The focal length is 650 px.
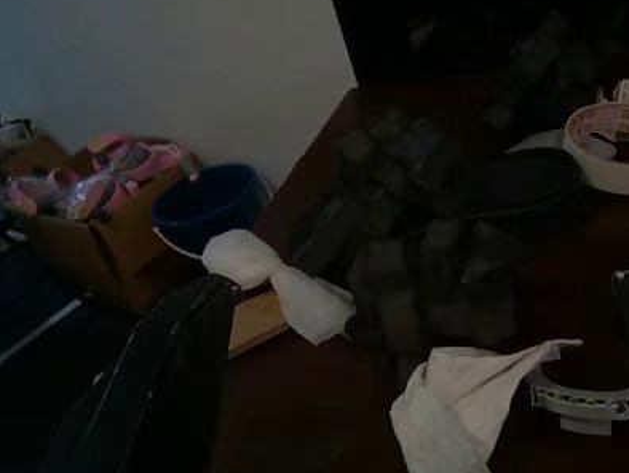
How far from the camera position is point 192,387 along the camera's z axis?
0.086 meters

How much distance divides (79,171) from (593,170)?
1689 millimetres

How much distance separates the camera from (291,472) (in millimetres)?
341

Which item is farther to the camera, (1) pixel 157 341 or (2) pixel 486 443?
(2) pixel 486 443

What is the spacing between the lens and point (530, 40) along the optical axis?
51.2 centimetres

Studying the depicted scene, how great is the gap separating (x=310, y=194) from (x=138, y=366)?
19.53 inches

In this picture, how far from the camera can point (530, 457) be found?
11.78 inches

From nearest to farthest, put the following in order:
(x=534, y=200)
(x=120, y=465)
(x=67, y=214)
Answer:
(x=120, y=465) → (x=534, y=200) → (x=67, y=214)

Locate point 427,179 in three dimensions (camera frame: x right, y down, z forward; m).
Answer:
(0.071, -0.036, 0.402)

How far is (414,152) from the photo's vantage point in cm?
40.9

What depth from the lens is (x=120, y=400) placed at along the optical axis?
0.248ft

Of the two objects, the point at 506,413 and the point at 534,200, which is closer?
the point at 506,413

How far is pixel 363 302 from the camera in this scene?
349 millimetres

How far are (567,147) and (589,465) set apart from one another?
0.788 feet

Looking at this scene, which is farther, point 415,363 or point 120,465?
point 415,363

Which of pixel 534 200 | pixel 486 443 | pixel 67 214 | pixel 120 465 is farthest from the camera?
pixel 67 214

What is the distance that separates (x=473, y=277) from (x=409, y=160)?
3.65 inches

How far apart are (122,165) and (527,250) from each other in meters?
1.554

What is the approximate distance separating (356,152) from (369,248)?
9.3 centimetres

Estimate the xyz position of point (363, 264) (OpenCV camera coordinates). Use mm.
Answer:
(27, 15, 348)

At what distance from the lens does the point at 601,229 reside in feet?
1.360

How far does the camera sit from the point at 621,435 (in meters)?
0.291

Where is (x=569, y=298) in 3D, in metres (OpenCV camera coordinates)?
(0.151, 0.036, 0.374)
